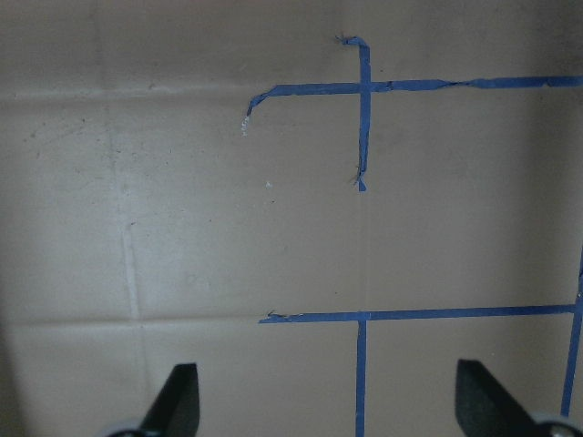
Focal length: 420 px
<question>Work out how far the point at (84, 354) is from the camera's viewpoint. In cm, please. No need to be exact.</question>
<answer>Approximately 47 cm.</answer>
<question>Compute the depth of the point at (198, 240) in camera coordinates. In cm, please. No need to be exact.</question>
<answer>The depth is 45 cm.</answer>
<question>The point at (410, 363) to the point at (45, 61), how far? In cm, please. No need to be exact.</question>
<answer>Close to 49 cm.</answer>
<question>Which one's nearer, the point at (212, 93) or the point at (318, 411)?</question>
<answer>Should be the point at (212, 93).</answer>
